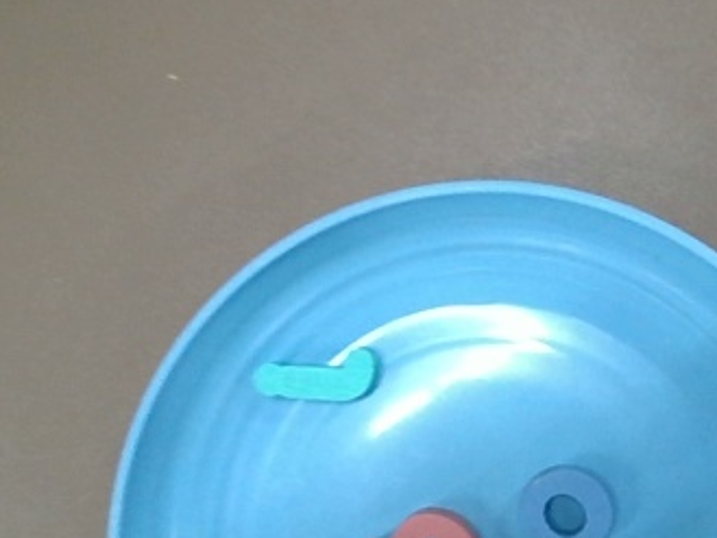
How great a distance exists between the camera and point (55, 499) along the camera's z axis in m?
0.256

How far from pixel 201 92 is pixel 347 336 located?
0.279ft

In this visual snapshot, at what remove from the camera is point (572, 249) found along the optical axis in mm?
217

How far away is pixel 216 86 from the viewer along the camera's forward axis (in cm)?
25.8

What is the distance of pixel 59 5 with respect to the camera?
0.270 meters

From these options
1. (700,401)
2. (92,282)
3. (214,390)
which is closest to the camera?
(700,401)

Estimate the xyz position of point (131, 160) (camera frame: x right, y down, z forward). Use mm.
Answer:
(-66, -31, 261)

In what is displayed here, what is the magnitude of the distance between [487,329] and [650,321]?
0.044 metres

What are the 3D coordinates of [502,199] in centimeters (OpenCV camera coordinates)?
(3.7, -1.8, 21.4)

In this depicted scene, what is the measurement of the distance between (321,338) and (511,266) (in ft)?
0.182

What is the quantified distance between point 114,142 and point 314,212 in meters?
0.064

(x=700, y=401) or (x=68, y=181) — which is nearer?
(x=700, y=401)

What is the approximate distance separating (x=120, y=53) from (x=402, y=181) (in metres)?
0.093

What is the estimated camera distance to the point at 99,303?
0.259 m

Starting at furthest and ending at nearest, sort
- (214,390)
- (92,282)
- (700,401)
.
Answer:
(92,282) > (214,390) > (700,401)

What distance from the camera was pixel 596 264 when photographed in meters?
0.216

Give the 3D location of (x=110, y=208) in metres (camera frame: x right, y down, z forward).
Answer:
(-0.072, -0.017, 0.261)

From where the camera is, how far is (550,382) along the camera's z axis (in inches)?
8.85

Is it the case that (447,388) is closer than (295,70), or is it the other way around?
(447,388)

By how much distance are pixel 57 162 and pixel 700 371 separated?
19.5 centimetres

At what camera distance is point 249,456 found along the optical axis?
0.775 ft

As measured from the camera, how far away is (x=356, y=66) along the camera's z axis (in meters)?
0.249
